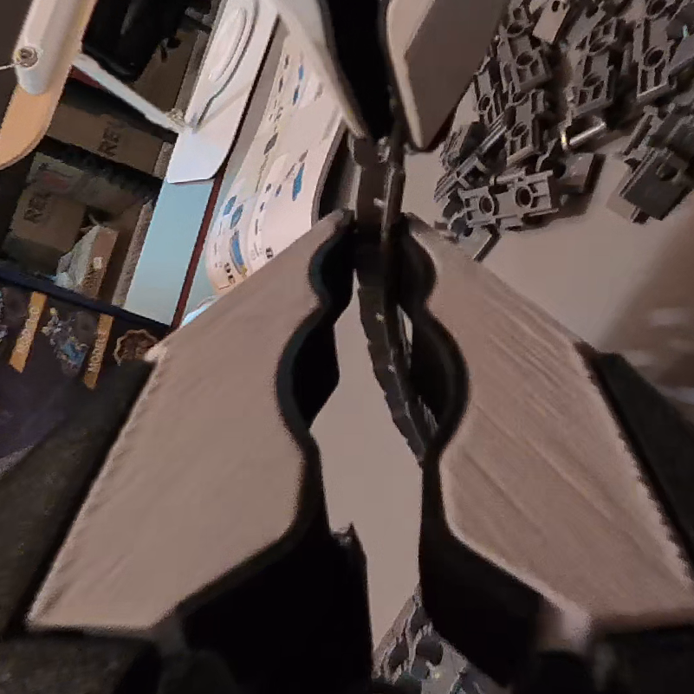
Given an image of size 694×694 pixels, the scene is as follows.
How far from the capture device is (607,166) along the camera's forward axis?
18.3cm

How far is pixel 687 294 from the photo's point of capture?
0.15 m

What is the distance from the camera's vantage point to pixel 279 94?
42.4 cm

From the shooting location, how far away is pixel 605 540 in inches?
2.81

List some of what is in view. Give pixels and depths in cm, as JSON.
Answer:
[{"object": "dark toothed track strip", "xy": [391, 354], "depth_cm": 13.5}]

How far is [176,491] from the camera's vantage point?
78 millimetres

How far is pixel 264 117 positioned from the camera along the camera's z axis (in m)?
0.43
